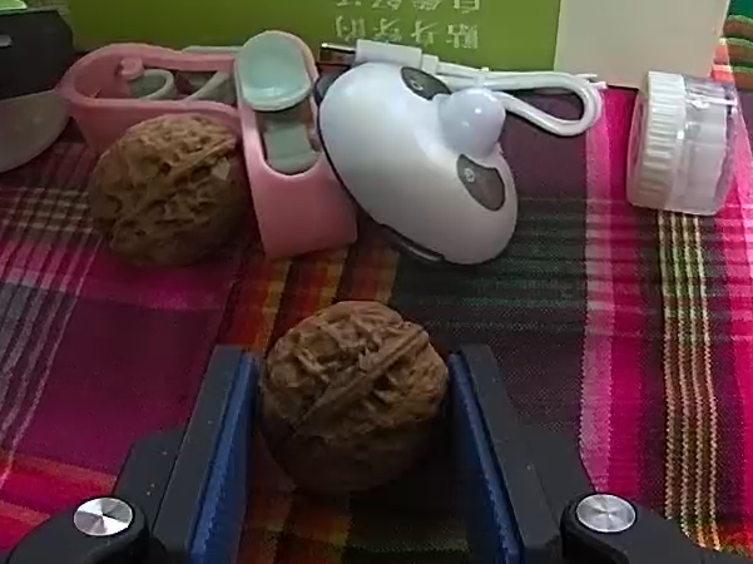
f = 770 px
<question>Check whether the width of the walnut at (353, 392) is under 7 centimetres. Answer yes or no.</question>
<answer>yes</answer>
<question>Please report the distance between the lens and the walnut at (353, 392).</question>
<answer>107 millimetres</answer>
